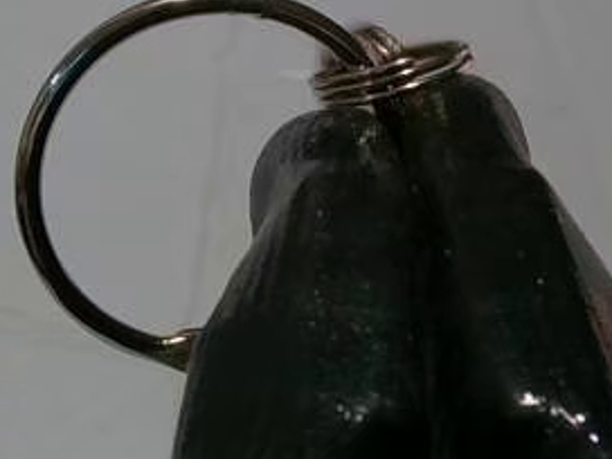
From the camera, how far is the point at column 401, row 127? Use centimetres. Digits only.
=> 8.7
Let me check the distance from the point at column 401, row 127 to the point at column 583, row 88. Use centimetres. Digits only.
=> 22.7
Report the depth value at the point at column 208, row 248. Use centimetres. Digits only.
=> 23.4
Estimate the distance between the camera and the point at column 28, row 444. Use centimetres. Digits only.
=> 19.3
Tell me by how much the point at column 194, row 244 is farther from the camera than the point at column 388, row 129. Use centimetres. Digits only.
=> 14.7
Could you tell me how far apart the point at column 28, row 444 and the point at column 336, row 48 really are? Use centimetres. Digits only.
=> 12.3
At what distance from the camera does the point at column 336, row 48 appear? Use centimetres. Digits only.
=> 10.7
